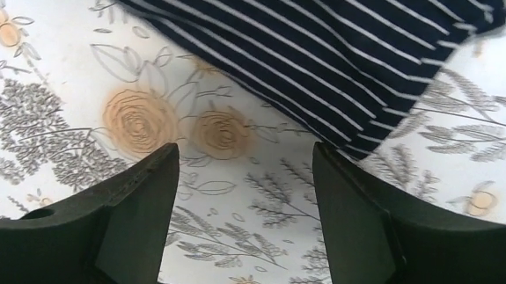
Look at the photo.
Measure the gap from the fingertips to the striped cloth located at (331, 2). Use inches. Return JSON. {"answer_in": 2.8}
